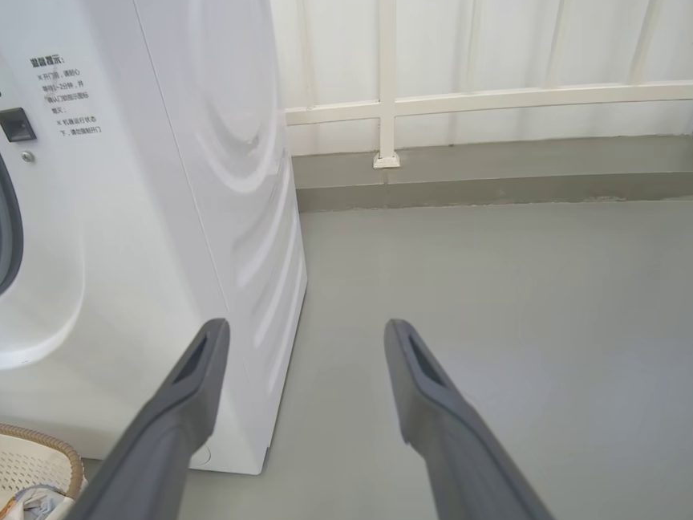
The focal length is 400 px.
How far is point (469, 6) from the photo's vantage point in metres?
0.912

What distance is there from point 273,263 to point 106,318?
261 mm

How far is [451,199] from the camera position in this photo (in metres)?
1.036

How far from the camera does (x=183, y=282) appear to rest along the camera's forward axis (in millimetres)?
298

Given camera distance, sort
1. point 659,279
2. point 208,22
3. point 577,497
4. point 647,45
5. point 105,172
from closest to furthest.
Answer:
point 105,172
point 208,22
point 577,497
point 659,279
point 647,45

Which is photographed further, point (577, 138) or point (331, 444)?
point (577, 138)

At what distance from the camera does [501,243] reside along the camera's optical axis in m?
0.896

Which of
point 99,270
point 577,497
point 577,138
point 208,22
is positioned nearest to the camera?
point 99,270

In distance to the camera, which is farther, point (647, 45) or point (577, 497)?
point (647, 45)

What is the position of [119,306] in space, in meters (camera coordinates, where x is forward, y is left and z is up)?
(0.315, 0.195, -0.041)

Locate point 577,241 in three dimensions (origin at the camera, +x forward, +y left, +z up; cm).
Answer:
(88.2, -48.3, 3.7)

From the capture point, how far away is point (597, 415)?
55.3cm

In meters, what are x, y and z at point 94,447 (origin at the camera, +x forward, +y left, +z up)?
(0.474, 0.333, -0.250)

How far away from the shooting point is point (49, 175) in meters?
0.267

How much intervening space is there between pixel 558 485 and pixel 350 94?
898mm

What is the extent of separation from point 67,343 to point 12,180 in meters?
0.163

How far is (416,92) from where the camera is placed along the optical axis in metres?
1.020

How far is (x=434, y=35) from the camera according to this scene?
3.104 feet

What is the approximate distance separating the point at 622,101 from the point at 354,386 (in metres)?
0.941

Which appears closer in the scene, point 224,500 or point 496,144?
point 224,500

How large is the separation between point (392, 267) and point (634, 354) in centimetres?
42.1

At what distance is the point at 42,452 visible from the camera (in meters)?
0.409

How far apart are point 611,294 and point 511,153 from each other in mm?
512
